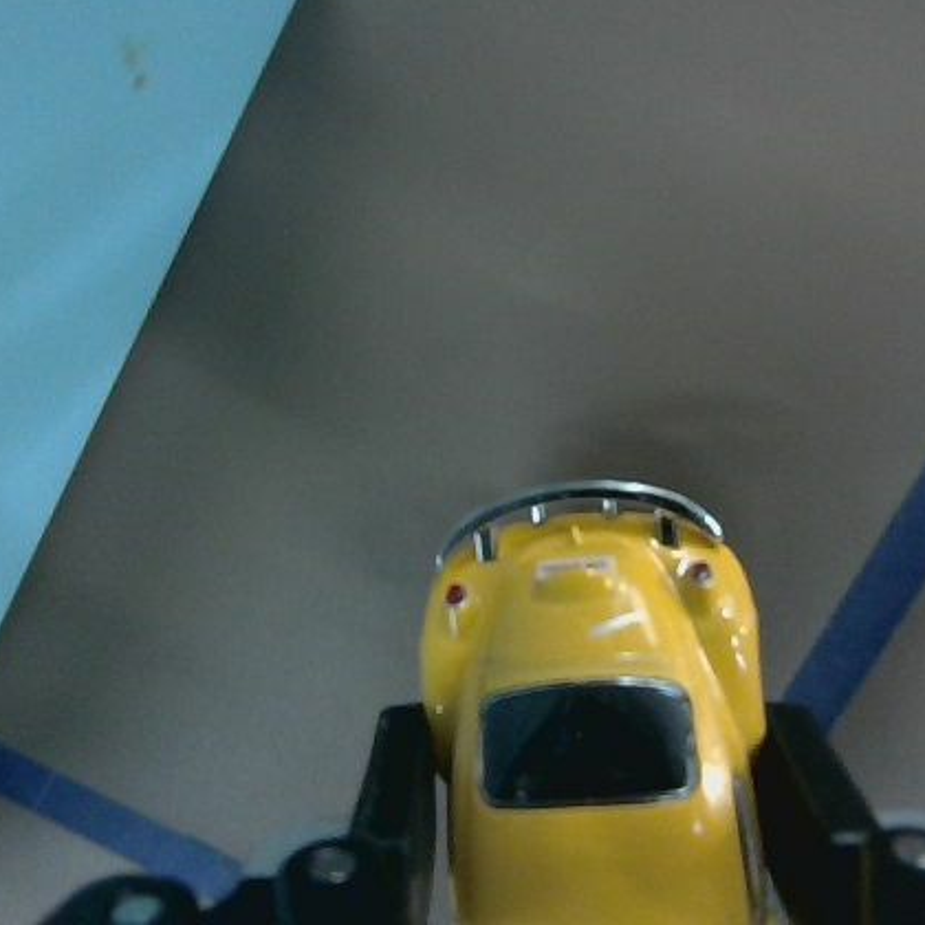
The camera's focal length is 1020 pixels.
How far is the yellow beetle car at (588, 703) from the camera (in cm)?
14.3
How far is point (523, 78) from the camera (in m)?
0.160
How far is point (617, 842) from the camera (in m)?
0.121
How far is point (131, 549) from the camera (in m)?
0.179
